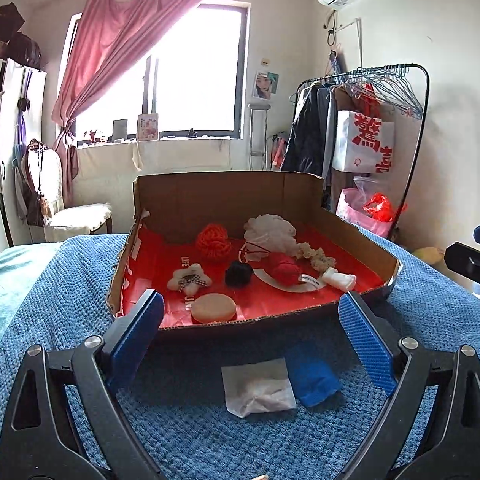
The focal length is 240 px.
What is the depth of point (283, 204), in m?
0.48
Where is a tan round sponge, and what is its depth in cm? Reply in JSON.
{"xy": [214, 307], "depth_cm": 26.9}
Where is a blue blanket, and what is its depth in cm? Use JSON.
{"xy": [174, 407], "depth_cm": 15.3}
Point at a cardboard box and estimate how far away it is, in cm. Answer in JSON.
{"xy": [180, 204], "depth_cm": 42.0}
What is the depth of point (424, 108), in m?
0.71
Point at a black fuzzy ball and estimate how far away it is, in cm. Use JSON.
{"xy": [237, 276], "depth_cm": 31.6}
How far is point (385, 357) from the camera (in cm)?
6.2
